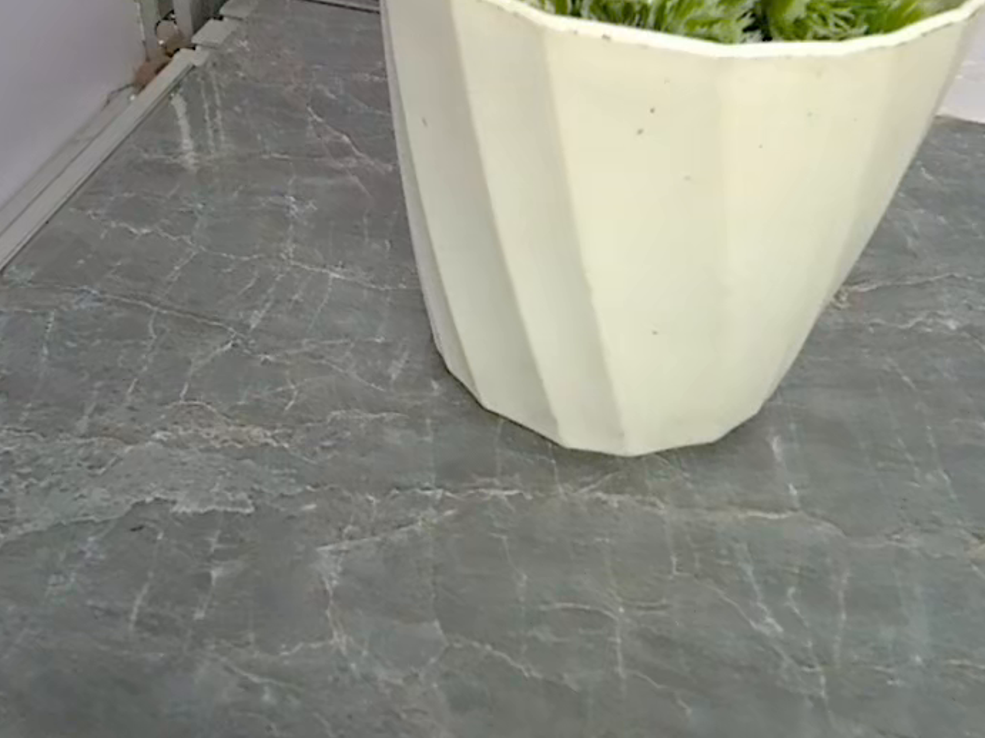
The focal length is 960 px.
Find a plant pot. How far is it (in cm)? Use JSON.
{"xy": [646, 187], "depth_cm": 18.6}
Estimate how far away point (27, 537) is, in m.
0.24
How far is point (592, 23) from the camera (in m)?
0.17
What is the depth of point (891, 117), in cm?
18.5
